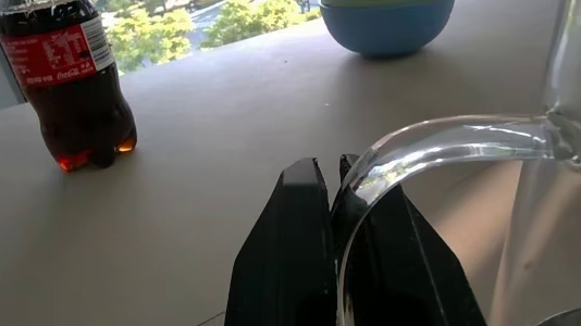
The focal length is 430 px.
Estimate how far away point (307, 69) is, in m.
0.415
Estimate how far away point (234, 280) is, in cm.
6.5
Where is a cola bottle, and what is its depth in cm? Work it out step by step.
Pixel: (49, 28)
Opposite edges: (10, 63), (101, 24)
Span in the image = √((101 - 10)² + (63 - 24)²) = 99 px
Actual span ≈ 5.8 cm
Depth = focal length · actual span / span in the image = 430 · 5.8 / 99 = 25.2 cm
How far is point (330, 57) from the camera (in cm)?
43.6
